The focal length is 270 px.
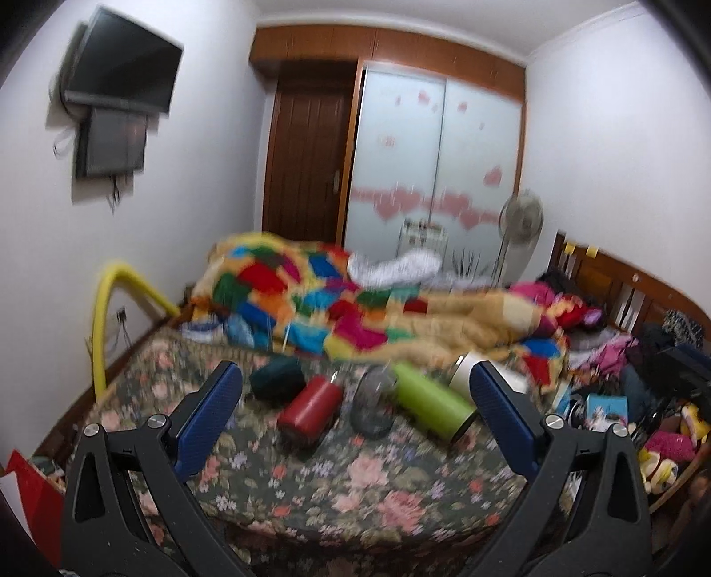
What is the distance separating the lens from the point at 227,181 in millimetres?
2094

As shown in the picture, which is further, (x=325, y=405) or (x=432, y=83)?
(x=432, y=83)

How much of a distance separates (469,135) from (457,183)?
46.4 centimetres

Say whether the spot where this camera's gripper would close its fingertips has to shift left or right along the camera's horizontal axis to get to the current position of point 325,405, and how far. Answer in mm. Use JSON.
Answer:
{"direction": "left", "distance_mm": 46}

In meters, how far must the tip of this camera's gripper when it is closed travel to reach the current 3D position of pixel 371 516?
0.282

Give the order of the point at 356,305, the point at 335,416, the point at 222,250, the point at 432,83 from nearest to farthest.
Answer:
the point at 335,416, the point at 356,305, the point at 222,250, the point at 432,83

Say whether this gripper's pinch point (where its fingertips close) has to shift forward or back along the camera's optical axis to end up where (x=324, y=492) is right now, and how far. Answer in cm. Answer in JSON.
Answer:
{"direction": "forward", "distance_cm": 15.0}

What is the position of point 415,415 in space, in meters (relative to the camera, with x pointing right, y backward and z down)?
(0.095, -0.399, 0.210)

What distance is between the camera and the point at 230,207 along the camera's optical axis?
2.247 metres

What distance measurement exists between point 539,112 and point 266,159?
2795mm

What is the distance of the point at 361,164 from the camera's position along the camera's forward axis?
7.039 feet

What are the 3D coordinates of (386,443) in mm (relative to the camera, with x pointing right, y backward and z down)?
(46, -366, 241)

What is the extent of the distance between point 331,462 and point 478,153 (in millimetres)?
2482

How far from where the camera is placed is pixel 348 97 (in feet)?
7.891

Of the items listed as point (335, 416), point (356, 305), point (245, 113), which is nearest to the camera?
point (335, 416)

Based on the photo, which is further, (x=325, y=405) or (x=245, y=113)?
(x=245, y=113)

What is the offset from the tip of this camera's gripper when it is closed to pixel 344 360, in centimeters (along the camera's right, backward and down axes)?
(-3.1, -54.9, 15.6)

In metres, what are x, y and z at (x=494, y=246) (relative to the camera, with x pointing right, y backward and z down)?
(1.284, -2.305, -0.372)

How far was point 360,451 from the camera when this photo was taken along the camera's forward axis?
34.8 centimetres

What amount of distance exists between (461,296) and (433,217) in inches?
59.94

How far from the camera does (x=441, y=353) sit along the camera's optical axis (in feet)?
2.484

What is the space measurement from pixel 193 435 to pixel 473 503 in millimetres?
382

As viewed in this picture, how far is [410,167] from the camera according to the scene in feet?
6.998

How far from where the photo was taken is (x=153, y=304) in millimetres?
1289

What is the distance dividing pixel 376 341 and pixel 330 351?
0.146 metres

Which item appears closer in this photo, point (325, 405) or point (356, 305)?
point (325, 405)

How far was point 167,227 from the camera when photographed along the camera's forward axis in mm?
1375
